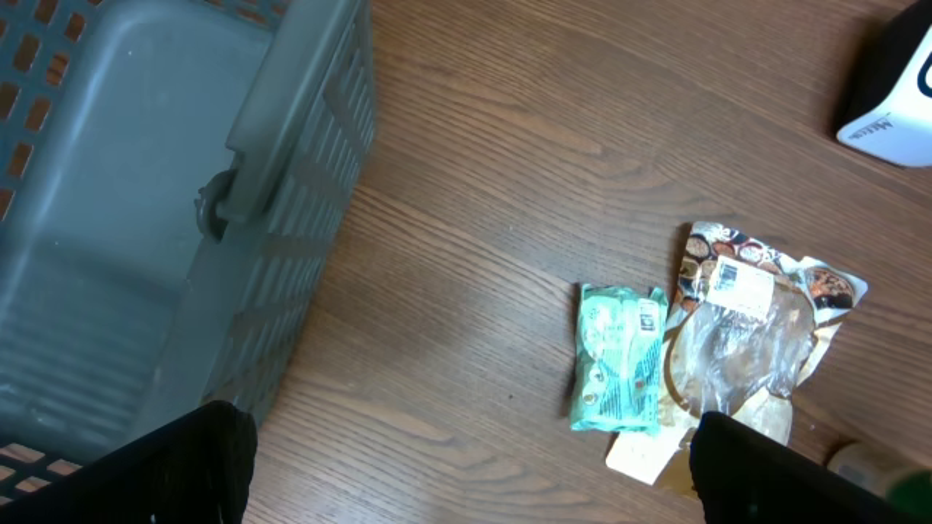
> Relative to the gripper, how far over to the left or right is the grey basket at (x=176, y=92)? (Unit: millimeters) Reply in plain English.
The left/right displacement of the grey basket relative to the tool tip is 237 millimetres to the left.
> Lateral shift needed to align the end effector with the teal packet? (Unit: millimeters) Reply in plain English.
To be in line with the teal packet, the fingertips should slide 125 millimetres to the right.
> Give the along-axis distance from the fingertip plane to the teal packet. (Unit: millimeters) Reply in plain English.
Only counting the approach direction, the teal packet is forward of the fingertip plane by 256 millimetres.
> How far ahead of your fingertips is the grey basket, counting only the way the gripper faces? (Unit: millimeters) Reply in plain English.
The approach-axis offset between the TCP and the grey basket is 333 millimetres.
